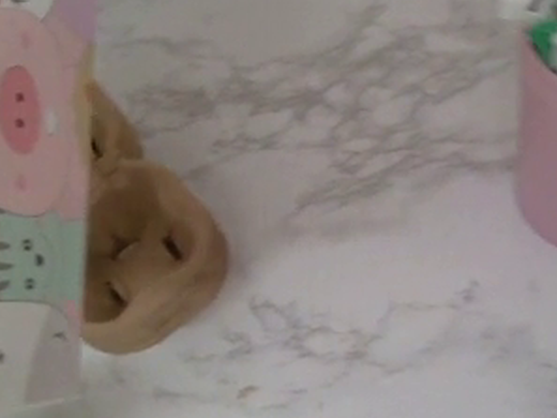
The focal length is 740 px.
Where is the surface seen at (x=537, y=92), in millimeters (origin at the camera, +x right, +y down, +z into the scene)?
(128, -58, 355)

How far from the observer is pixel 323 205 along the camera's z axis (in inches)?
20.25

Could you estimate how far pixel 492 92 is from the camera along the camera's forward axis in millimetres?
522

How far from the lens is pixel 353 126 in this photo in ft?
1.78

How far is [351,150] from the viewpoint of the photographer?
0.53m

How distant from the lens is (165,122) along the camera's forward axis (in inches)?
23.34

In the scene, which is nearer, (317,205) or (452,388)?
(452,388)

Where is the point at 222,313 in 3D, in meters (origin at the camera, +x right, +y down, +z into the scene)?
(-0.036, 0.070, 0.494)

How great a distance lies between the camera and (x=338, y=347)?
0.46 meters

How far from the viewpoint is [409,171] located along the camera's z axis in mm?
509

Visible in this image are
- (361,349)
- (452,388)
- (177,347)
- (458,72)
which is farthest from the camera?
(458,72)

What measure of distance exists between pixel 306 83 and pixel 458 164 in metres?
0.14

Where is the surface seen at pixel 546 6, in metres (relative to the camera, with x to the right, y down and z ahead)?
(0.103, -0.078, 0.278)

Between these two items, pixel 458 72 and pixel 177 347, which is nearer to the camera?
pixel 177 347

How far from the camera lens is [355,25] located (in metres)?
0.59

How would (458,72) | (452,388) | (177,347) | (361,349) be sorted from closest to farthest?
(452,388)
(361,349)
(177,347)
(458,72)

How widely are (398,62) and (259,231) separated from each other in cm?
16.9

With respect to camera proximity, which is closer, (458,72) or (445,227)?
(445,227)

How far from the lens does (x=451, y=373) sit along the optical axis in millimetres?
430

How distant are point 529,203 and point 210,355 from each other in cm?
22.5

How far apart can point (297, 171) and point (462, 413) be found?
0.21 m

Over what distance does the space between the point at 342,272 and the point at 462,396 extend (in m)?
0.11

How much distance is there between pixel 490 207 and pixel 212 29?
0.29 metres
